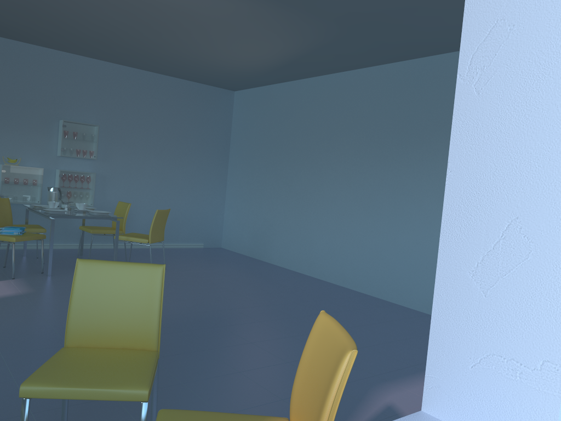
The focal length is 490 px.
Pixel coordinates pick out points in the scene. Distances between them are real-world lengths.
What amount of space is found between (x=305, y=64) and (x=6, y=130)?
3.65 m

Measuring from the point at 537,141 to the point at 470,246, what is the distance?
0.57 ft

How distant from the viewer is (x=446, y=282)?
759 millimetres

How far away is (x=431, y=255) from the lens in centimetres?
453

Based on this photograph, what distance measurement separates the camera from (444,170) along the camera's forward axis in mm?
4537

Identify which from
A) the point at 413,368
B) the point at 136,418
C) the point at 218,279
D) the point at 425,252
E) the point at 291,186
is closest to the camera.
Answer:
the point at 136,418

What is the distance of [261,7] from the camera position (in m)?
3.97

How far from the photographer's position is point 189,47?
5.38 meters

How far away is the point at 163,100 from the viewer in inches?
275

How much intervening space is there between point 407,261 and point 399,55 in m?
2.09

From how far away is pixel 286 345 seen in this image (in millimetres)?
3257

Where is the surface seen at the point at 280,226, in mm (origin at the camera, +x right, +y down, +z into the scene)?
(4, 210, 6520)

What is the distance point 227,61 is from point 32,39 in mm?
2269

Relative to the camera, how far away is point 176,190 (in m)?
7.24

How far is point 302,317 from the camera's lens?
4021 millimetres

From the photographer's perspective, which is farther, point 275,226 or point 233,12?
point 275,226

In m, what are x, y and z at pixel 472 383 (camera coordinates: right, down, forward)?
(0.28, 0.26, 0.72)

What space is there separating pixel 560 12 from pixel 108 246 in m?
6.68

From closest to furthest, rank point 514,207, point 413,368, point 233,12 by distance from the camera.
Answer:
point 514,207
point 413,368
point 233,12

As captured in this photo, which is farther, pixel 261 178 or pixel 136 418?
pixel 261 178

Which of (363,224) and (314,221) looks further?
(314,221)

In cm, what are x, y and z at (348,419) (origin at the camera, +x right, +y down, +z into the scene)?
(32, 98, 227)

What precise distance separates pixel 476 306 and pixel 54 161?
634 cm
